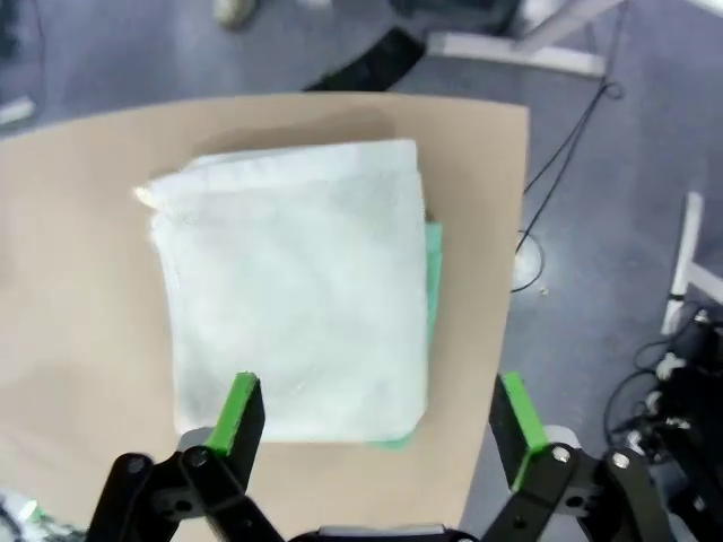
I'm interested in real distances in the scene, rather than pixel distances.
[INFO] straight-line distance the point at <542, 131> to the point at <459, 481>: 100.6 cm.
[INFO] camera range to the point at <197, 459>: 9.4 cm.
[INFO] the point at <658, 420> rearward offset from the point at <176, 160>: 85.2 cm.
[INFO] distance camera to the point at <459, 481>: 34.5 cm.
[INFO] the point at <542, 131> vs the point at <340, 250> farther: The point at <542, 131>.
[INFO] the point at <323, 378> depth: 25.2 cm.
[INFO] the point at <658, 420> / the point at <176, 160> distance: 156.6 cm.
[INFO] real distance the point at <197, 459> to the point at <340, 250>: 15.5 cm.
